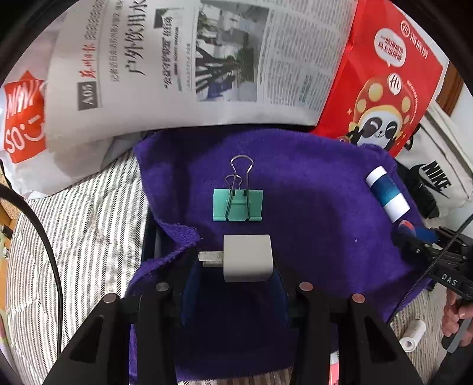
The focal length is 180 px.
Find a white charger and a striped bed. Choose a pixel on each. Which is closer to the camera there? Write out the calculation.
White charger: pixel (247, 258), depth: about 9.9 cm
Striped bed: pixel (86, 225), depth: about 13.6 cm
Depths: 9.9 < 13.6
Answer: white charger
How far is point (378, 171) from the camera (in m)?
0.189
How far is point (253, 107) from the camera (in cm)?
15.4
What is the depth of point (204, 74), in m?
0.120
